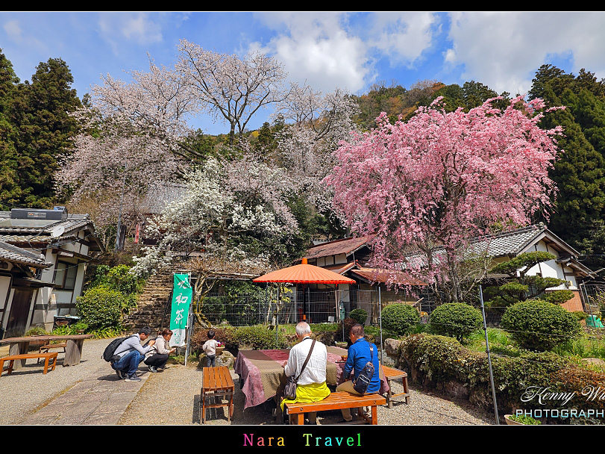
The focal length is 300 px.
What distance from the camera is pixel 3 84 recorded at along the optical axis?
75.0 ft

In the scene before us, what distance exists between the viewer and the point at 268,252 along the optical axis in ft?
50.7

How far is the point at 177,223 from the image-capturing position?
15.3 metres

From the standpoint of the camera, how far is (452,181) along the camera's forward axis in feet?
28.8

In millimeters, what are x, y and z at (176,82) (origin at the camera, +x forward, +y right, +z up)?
(17896, -7428, 8510)

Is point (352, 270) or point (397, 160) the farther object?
point (352, 270)

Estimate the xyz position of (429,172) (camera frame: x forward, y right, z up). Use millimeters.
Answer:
(8811, 3712, 1603)

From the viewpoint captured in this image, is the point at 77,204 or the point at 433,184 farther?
the point at 77,204

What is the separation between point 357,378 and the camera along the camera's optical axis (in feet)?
13.6

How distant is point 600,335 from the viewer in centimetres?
675

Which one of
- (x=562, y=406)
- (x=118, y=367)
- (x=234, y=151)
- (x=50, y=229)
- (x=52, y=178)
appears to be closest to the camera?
(x=562, y=406)

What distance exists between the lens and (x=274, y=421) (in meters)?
4.86

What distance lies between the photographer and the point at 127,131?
1690 centimetres

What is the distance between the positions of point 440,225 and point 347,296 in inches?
279

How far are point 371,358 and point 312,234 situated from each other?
558 inches

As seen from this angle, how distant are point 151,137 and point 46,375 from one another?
1312 cm

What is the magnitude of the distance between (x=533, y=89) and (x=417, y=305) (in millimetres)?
29261

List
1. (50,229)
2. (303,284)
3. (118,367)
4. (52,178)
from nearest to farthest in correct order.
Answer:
(118,367), (303,284), (50,229), (52,178)

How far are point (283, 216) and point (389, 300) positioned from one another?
672 centimetres

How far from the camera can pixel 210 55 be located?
714 inches

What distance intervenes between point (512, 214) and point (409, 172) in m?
3.07

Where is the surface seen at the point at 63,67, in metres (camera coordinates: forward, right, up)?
(24.09, -18.88, 12.60)

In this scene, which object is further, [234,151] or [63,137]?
[63,137]
